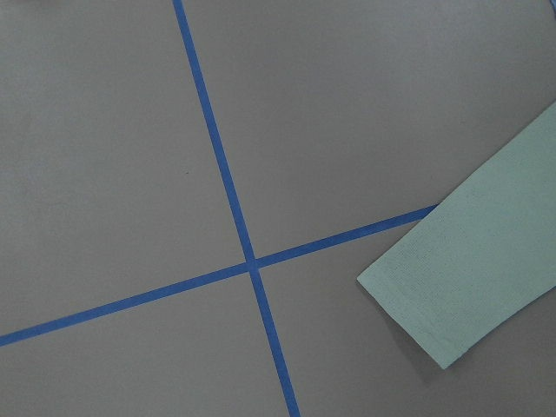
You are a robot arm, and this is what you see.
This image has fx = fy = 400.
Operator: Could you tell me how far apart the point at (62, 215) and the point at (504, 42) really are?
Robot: Roughly 51.1 cm.
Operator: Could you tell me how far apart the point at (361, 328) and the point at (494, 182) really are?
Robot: Roughly 20.3 cm.
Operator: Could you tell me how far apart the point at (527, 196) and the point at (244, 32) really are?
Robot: Roughly 34.8 cm.
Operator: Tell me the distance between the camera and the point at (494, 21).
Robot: Roughly 44.3 cm.
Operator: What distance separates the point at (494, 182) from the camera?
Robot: Roughly 41.5 cm.
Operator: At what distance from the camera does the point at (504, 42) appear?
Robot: Roughly 43.9 cm.
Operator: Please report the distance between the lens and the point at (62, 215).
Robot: Roughly 42.7 cm.
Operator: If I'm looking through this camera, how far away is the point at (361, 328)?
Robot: Roughly 40.1 cm.
